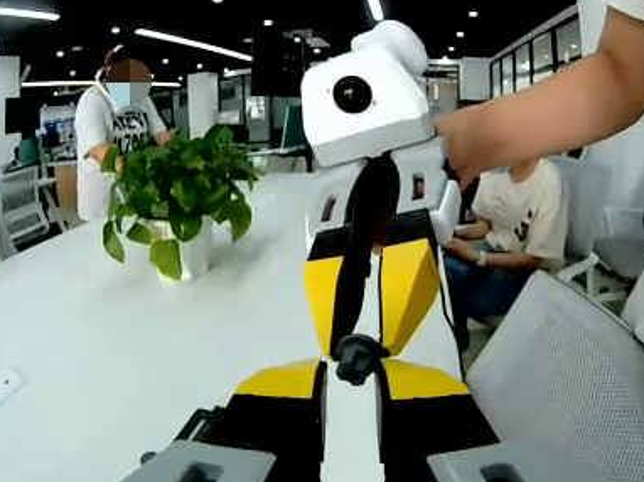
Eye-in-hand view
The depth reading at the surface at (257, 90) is 183.1 cm.
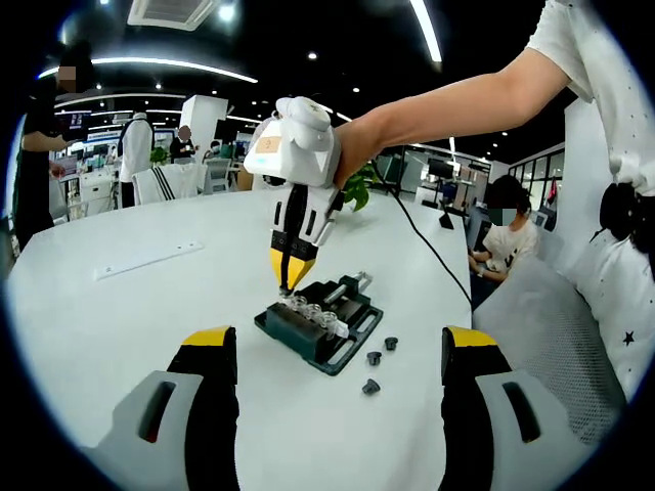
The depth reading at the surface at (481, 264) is 101.5 cm.
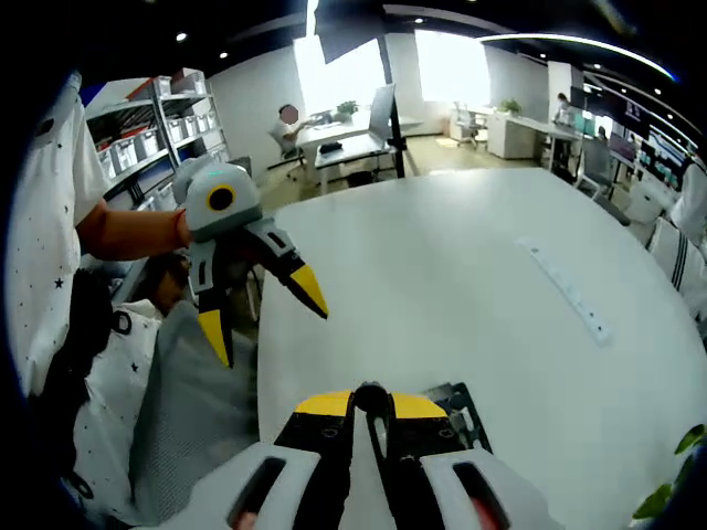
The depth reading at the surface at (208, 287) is 17.2 cm.
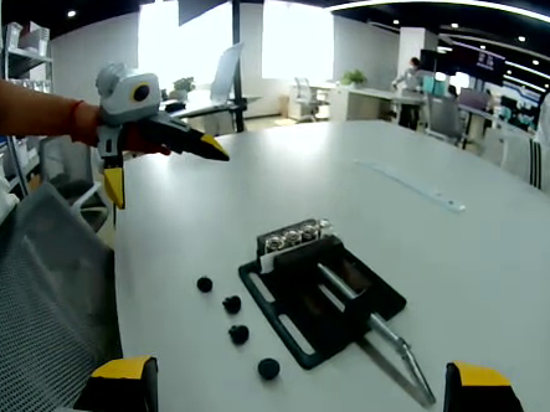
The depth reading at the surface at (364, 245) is 34.5 cm.
